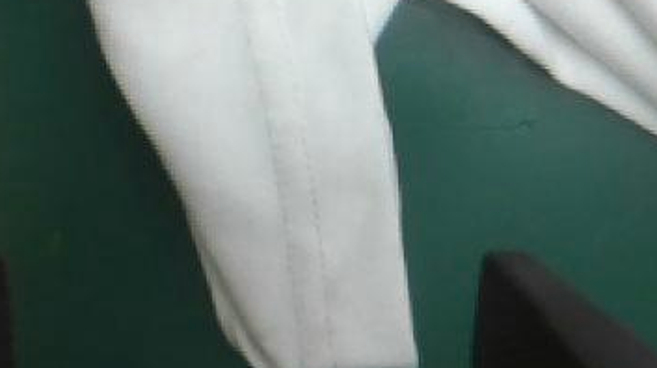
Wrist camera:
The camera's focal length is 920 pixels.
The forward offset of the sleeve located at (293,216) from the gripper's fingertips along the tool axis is 47 millimetres.
